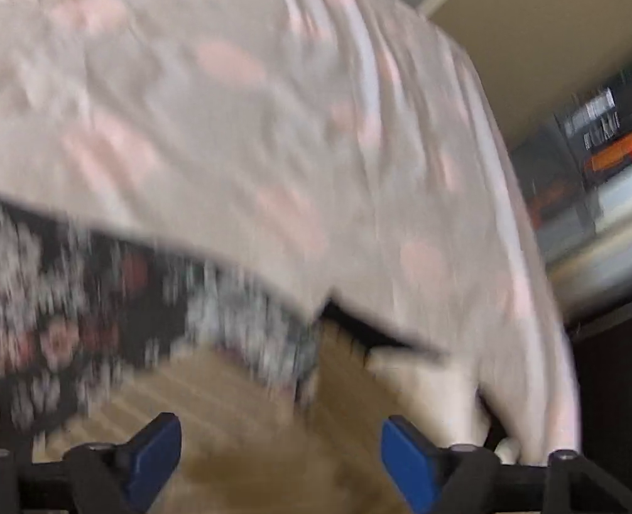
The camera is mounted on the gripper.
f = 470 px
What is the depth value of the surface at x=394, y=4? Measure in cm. Around 81 cm.
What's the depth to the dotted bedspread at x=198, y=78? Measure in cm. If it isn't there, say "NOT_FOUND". Around 39 cm.
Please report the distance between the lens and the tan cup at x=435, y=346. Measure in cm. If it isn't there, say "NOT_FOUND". NOT_FOUND
